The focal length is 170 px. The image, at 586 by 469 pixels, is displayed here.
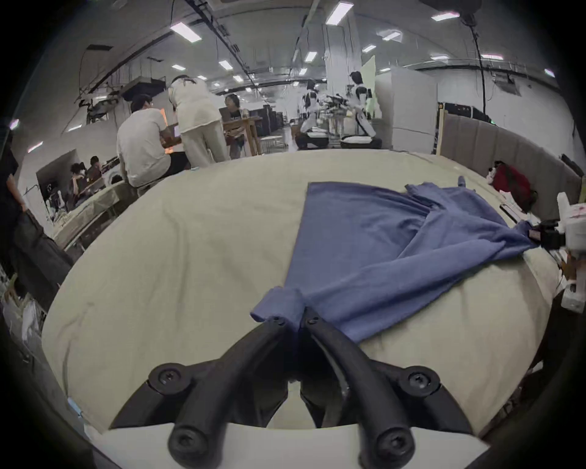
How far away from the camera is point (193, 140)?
1.073 metres

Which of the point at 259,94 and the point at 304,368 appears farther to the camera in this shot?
the point at 259,94

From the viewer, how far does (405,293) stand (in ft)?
0.450

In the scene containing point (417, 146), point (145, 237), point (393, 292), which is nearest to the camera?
point (393, 292)

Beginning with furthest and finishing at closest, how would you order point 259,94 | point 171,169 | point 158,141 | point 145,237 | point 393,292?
1. point 259,94
2. point 171,169
3. point 158,141
4. point 145,237
5. point 393,292

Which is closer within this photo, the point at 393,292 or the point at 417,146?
the point at 393,292

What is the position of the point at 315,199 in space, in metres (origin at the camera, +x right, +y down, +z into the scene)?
(0.048, -0.078, 0.377)

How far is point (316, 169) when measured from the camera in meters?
0.579

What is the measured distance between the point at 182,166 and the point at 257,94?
642.6 centimetres

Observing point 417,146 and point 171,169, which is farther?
point 417,146

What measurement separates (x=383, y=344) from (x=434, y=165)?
0.936m

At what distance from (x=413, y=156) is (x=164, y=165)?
1.782 metres

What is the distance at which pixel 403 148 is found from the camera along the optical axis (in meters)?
2.544

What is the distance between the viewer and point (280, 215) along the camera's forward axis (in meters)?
0.345

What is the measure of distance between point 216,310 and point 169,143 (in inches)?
72.91

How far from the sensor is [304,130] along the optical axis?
321.6 cm

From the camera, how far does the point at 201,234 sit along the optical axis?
0.318 metres

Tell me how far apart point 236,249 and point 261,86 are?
777.0 centimetres

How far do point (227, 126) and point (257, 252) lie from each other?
1643mm

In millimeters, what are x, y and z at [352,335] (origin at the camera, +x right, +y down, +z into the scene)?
(49, 84, 125)

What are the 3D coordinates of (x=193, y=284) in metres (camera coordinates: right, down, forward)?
(-0.145, 0.072, 0.219)

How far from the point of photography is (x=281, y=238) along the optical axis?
0.284m

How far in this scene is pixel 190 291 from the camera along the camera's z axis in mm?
209
